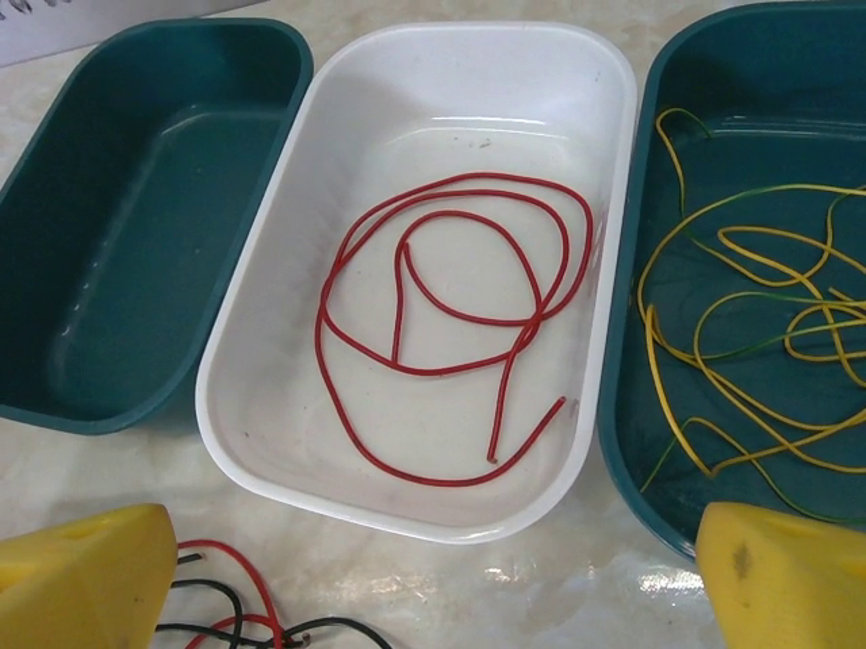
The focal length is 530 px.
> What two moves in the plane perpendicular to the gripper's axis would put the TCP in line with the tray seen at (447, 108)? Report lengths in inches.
right 0.3 inches; up 2.1 inches
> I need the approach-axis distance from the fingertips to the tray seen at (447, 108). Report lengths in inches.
10.8 inches
